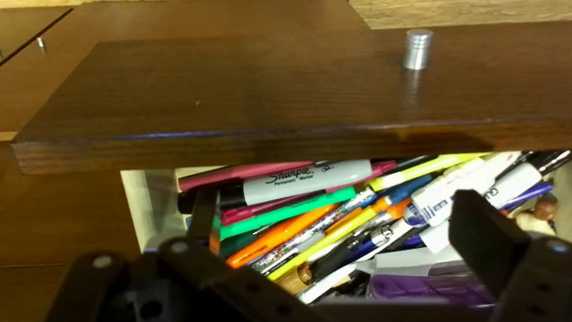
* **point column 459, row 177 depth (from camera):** 13.0 in
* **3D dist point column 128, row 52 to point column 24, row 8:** 46.2 in
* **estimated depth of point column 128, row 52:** 9.6 in
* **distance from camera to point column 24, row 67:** 29.7 in
